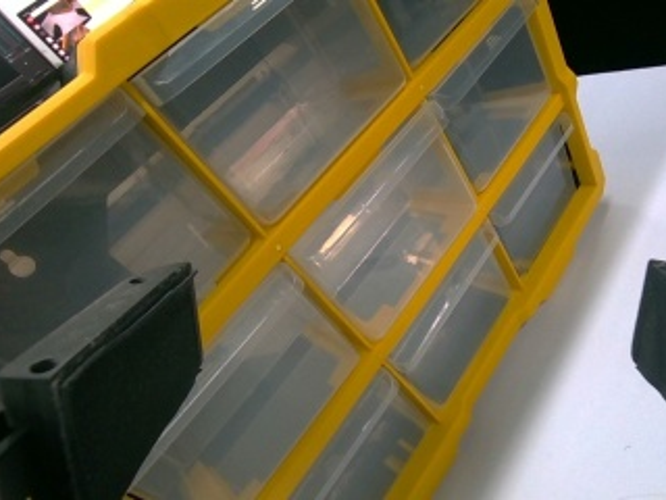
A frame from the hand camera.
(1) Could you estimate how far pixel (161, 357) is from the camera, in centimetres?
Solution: 8.0 centimetres
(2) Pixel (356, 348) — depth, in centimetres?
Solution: 25.5 centimetres
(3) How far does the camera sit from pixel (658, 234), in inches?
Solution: 13.2 inches
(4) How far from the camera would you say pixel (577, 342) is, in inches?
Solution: 12.4 inches
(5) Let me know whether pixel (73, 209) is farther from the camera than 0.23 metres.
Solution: nope
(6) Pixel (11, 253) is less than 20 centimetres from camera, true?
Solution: yep
